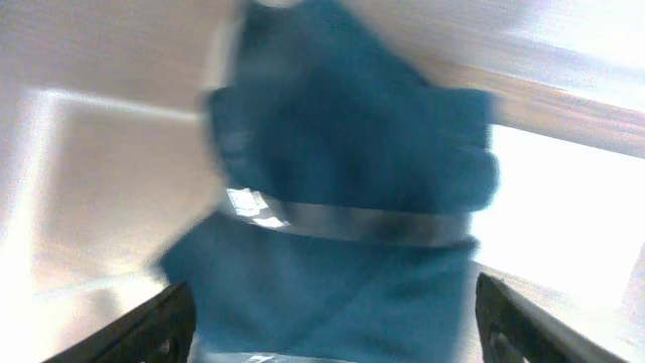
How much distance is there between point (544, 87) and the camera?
0.541ft

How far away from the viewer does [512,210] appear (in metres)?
0.170

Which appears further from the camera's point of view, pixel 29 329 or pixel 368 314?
pixel 29 329

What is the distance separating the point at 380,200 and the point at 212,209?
11.2 cm

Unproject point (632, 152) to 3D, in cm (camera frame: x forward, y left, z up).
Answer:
(15.6, -15.1, 1.3)

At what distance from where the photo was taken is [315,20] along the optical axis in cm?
18.5

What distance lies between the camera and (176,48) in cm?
22.6

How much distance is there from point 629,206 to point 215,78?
0.242m

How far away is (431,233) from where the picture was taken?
0.171m

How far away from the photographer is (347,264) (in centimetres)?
17.4

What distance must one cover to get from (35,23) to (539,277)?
15.49 inches

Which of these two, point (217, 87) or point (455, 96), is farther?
point (217, 87)

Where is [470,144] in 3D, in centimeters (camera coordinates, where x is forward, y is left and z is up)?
(17.0, -7.8, 1.9)

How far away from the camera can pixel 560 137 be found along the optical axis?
0.164m

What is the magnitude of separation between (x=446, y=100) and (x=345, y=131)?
0.185ft

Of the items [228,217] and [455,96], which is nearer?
[455,96]

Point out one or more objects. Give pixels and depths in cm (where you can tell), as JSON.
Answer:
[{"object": "blurred blue garment", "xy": [343, 161]}, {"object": "container wall", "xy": [91, 171], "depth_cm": 24.5}]

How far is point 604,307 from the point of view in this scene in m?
0.160
